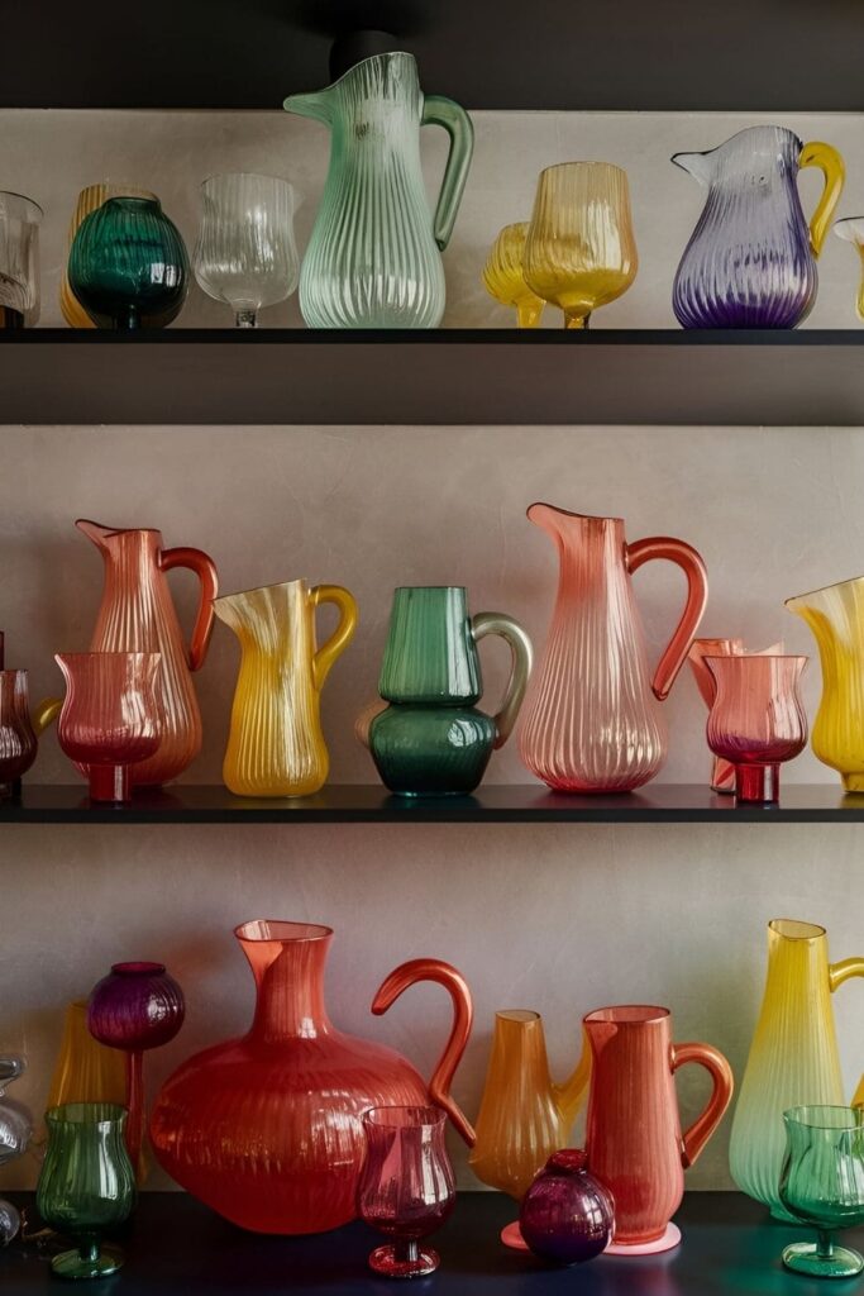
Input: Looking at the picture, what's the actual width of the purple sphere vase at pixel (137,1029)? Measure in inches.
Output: It's about 3.3 in across.
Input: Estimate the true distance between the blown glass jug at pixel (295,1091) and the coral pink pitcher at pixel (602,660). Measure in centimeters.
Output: About 47.8 cm apart.
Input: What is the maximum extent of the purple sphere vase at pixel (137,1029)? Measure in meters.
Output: It comes to about 0.202 m.
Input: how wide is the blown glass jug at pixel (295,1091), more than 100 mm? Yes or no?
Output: yes
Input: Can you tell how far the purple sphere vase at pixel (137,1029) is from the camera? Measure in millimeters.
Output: 1864 mm.
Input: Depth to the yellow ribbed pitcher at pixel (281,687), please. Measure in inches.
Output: The camera is 73.5 in from the yellow ribbed pitcher at pixel (281,687).
